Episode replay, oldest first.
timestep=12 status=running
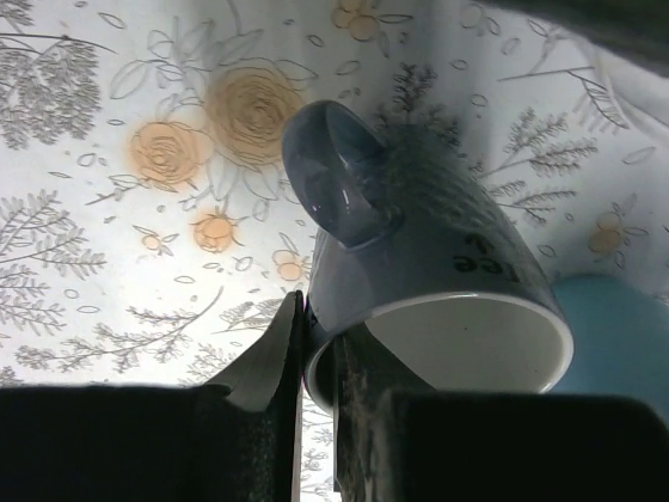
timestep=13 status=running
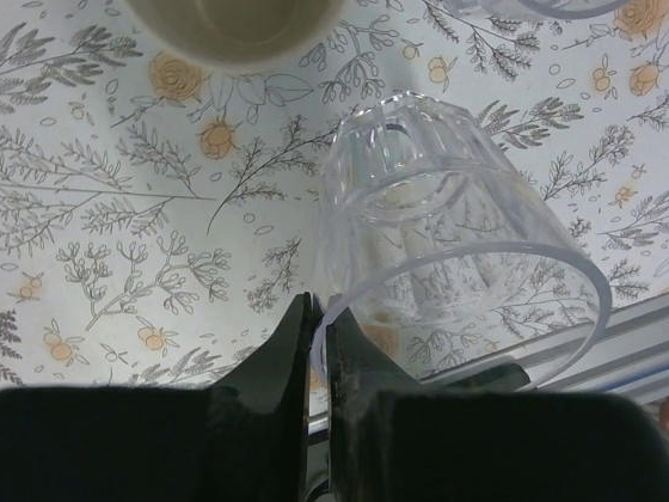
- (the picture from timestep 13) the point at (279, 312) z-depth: 0.299 m
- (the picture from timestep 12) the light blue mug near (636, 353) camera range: 0.168 m
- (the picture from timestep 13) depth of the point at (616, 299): 0.329 m
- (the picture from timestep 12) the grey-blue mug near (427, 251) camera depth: 0.109 m
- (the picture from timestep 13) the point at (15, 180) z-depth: 0.251 m
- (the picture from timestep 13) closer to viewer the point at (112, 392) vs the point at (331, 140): the point at (112, 392)
